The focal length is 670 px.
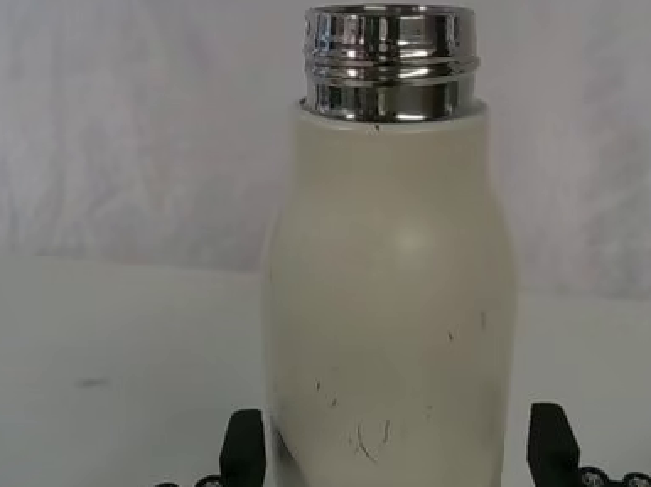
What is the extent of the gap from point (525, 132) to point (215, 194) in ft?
0.900

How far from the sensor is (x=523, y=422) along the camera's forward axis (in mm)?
365

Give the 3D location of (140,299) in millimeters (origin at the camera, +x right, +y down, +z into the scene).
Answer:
(-138, 41, 513)

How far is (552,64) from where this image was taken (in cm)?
49.4

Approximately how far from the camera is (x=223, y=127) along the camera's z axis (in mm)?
573

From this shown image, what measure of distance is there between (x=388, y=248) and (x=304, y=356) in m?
0.038

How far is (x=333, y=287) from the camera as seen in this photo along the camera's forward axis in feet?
0.483

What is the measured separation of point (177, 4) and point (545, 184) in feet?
1.098

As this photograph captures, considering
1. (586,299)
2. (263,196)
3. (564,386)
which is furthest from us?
(263,196)

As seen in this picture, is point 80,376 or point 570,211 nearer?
point 80,376

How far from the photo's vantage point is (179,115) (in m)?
0.579

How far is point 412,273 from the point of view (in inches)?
5.61

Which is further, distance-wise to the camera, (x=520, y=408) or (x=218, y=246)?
(x=218, y=246)

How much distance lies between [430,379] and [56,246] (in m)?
0.587

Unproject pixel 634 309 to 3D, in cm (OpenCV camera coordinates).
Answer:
(22.6, 4.8, 47.2)

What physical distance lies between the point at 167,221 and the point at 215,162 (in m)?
0.079

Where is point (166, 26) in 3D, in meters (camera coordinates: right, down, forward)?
(-0.132, -0.181, 0.551)

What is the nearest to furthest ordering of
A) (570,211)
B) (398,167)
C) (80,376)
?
(398,167) → (80,376) → (570,211)

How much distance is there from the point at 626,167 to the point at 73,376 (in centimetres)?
42.9

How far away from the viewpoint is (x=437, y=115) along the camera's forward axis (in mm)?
149

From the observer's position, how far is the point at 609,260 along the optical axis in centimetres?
54.4

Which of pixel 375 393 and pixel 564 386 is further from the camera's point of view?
pixel 564 386

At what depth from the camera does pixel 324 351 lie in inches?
5.99
